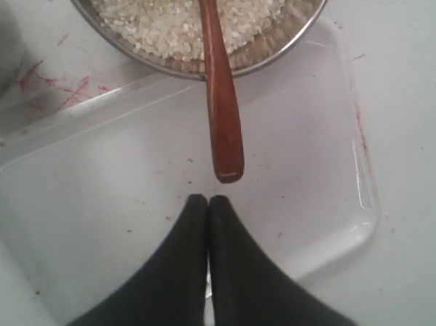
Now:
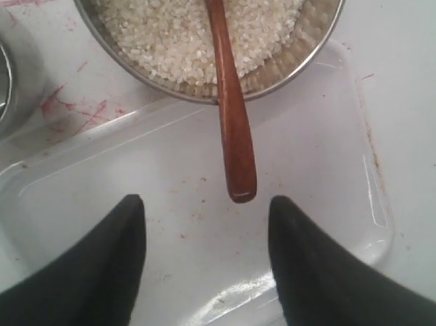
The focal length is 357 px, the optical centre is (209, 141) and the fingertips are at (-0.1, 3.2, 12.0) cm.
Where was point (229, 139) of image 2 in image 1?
[216, 118]
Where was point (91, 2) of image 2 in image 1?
out of view
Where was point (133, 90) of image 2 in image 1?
[117, 66]
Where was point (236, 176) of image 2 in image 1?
[223, 156]
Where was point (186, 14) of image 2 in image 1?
out of view
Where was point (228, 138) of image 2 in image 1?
[215, 117]
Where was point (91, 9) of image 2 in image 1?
out of view
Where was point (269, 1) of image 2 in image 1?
out of view
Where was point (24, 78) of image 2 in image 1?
out of view
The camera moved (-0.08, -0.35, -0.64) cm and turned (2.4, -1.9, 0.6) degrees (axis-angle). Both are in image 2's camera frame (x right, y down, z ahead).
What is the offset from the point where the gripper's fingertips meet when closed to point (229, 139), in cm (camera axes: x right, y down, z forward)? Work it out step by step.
Match in image 1: (216, 118)
Lens distortion: small
With the camera's turn undone = (216, 118) rotated by (-2.4, 1.9, -0.6) degrees = (228, 133)
Disparity in y = 133 - 139 = -6 px, too small to triangulate
Depth ≈ 17.7 cm
Right of the camera = (x - centre x) × depth / focal length = (229 - 209) × 17.7 / 357 = 1.0 cm
Down from the camera = (y - centre y) × depth / focal length = (139 - 141) × 17.7 / 357 = -0.1 cm
From the fingertips = (right, down, depth) - fingertips = (1.0, -0.1, 17.7) - (-0.1, 3.2, 12.0) = (1.1, -3.3, 5.7) cm
Between the fingers? no
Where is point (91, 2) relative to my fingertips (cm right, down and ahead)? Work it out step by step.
Match in image 1: out of view, so can't triangulate
Depth ≈ 17.6 cm
Right of the camera = (x - centre x) × depth / focal length = (91 - 209) × 17.6 / 357 = -5.8 cm
Down from the camera = (y - centre y) × depth / focal length = (2 - 141) × 17.6 / 357 = -6.9 cm
From the fingertips = (right, down, depth) - fingertips = (-5.8, -6.9, 17.6) - (-0.1, 3.2, 12.0) = (-5.7, -10.1, 5.6) cm
Between the fingers? no
